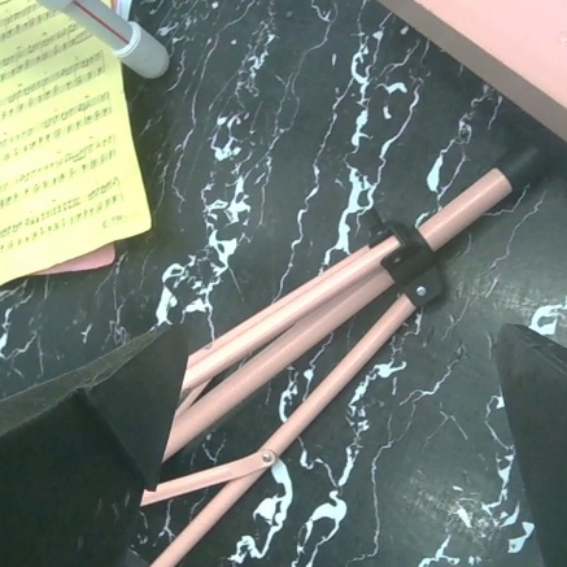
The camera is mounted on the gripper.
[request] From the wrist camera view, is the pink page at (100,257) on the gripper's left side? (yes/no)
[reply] Yes.
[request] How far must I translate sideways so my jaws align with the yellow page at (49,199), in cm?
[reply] Left 25.7 cm.
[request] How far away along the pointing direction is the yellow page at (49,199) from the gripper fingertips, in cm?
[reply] 28.2 cm.
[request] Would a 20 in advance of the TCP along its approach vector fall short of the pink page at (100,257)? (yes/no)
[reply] No.
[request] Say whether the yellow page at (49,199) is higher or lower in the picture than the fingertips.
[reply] Higher.
